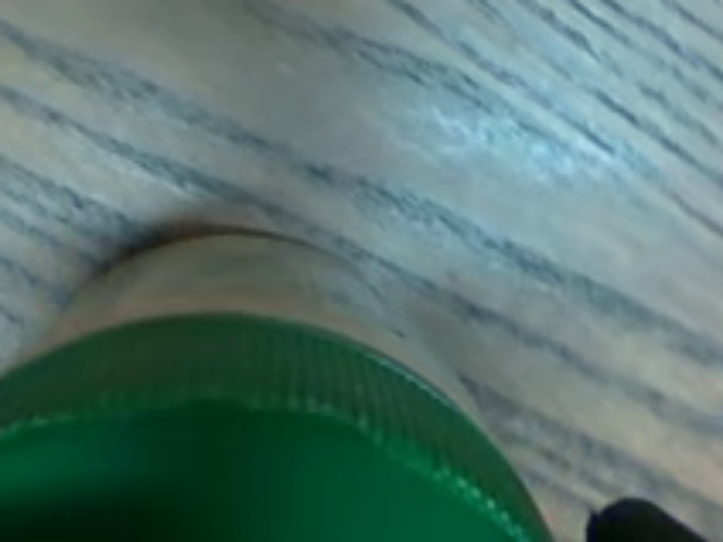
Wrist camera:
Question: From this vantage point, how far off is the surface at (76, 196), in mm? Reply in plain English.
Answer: I'd say 160 millimeters.

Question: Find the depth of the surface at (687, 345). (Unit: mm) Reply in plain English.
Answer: The camera is 171 millimeters from the surface at (687, 345).

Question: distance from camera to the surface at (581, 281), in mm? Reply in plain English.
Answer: The depth is 168 millimeters.

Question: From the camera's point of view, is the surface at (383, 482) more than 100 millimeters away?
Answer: no

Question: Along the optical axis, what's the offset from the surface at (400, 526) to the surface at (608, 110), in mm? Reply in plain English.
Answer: Roughly 84 millimeters farther from the camera.

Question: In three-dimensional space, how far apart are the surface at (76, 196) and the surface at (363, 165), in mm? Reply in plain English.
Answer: Looks like 43 millimeters.

